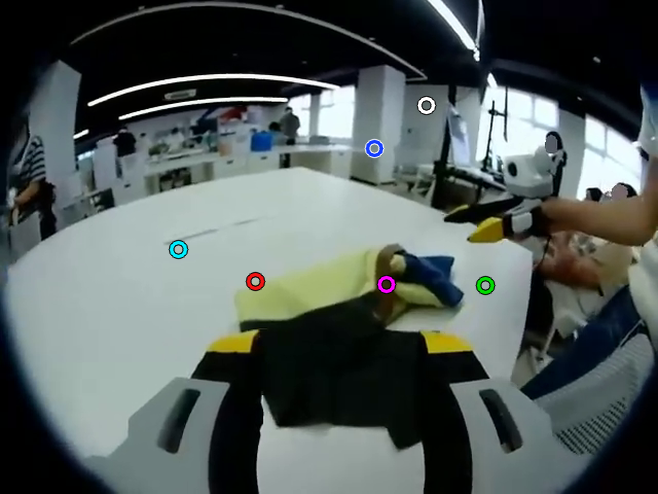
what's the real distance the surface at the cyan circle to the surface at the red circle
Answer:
8.5in
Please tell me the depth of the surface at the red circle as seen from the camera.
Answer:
11.6in
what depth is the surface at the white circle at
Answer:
141.3in
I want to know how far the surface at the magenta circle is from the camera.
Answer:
9.6in
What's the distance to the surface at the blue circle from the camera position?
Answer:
146.3in
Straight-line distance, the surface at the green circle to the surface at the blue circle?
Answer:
152.9in
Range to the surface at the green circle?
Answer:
12.1in
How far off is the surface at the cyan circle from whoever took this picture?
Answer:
13.9in
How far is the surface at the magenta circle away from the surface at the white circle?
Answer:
188.2in
